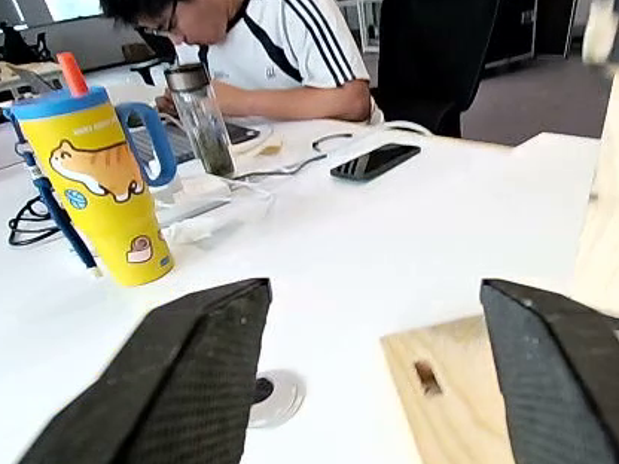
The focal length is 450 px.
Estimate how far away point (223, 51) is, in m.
1.149
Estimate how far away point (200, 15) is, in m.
1.009
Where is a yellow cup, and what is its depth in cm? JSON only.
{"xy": [81, 143], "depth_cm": 43.3}
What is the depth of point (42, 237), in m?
0.680
